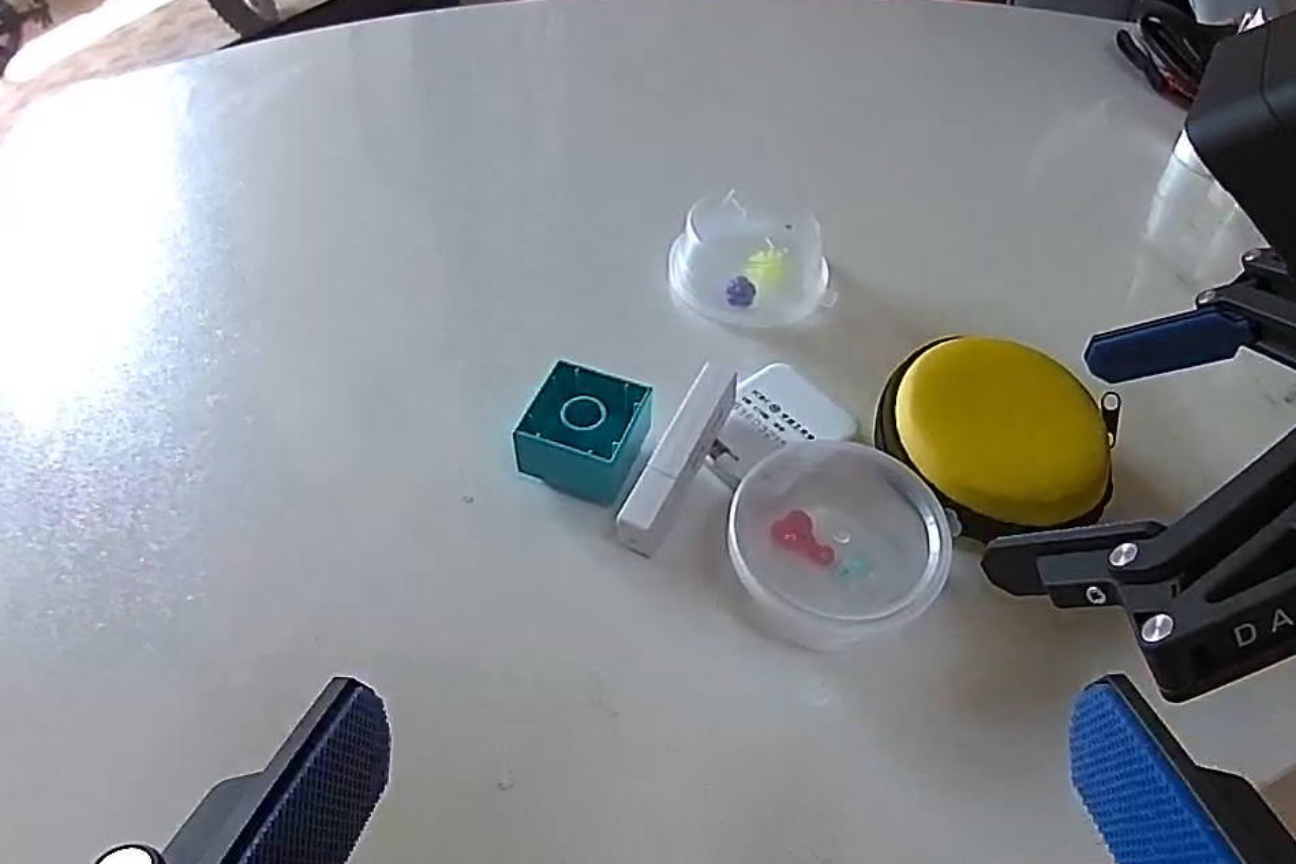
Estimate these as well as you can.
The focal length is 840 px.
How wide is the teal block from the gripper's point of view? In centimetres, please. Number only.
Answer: 3.5
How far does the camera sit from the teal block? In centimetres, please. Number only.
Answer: 23.7
